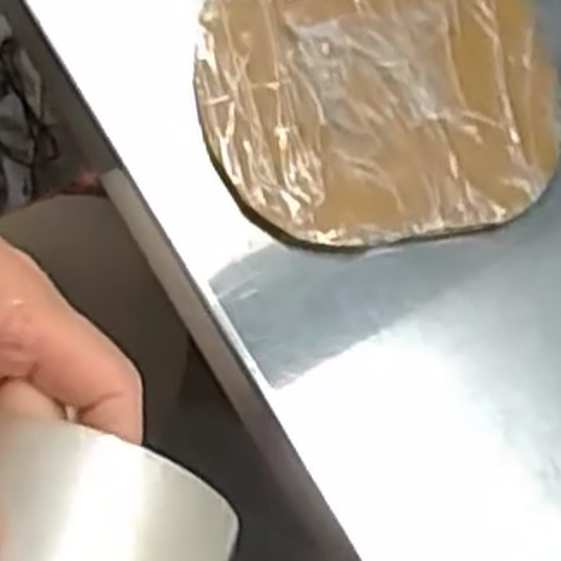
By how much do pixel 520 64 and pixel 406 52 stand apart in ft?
0.174

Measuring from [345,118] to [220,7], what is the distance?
76mm

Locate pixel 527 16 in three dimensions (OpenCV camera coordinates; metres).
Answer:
(0.110, -0.118, 0.522)

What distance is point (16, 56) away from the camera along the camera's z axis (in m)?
0.969

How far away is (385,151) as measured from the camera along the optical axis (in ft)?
1.575

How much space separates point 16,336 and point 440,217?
9.32 inches

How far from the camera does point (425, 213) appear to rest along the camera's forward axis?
47.2 cm

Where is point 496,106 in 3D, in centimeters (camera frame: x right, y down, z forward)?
(9.2, -7.4, 49.7)

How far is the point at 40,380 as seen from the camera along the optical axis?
290 millimetres

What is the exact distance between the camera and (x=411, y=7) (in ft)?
1.660

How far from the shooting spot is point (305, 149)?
18.75 inches

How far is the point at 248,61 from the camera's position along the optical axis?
49.3cm

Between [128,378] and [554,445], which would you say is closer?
[128,378]

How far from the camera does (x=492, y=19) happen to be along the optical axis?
1.682 ft

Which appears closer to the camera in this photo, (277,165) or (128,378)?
(128,378)

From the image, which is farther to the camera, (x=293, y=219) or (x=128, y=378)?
(x=293, y=219)

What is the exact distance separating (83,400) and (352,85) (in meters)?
0.244

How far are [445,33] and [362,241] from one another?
105 mm

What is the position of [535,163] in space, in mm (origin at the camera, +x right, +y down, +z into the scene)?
(107, -49, 490)

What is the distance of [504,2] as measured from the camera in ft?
1.704

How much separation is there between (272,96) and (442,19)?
0.277 feet
